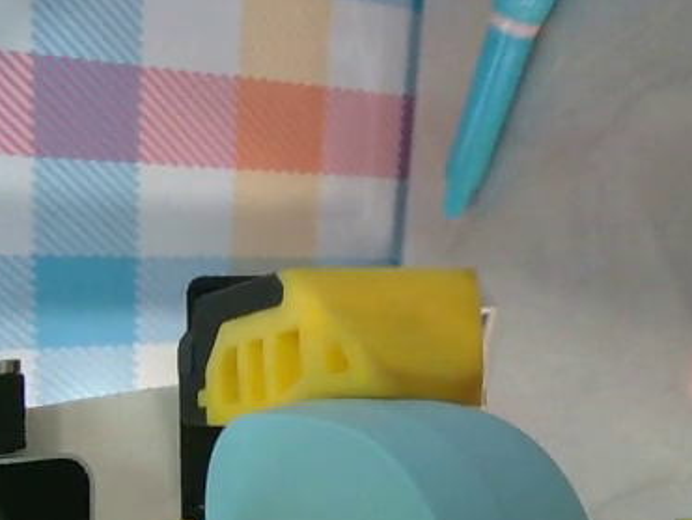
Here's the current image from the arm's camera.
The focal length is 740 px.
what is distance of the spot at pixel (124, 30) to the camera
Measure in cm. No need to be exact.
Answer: 67
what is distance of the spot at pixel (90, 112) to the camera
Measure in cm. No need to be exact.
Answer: 68
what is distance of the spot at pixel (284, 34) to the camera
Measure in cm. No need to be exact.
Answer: 72
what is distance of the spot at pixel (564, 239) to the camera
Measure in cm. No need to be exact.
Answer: 49
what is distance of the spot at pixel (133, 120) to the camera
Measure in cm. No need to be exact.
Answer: 69
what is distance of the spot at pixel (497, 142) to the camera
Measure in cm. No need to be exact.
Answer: 58
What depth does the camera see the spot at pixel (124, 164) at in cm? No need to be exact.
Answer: 69
